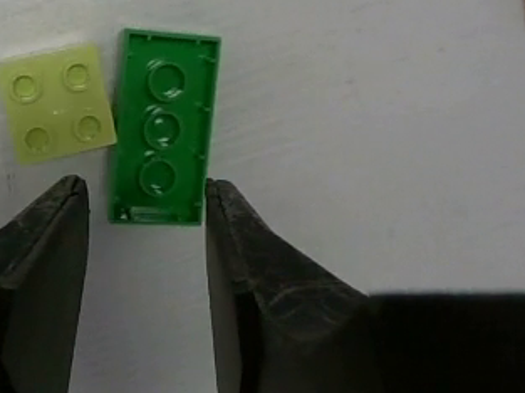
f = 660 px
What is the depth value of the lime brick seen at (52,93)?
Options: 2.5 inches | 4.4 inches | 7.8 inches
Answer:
7.8 inches
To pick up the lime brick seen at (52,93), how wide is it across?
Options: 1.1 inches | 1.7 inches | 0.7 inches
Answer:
1.1 inches
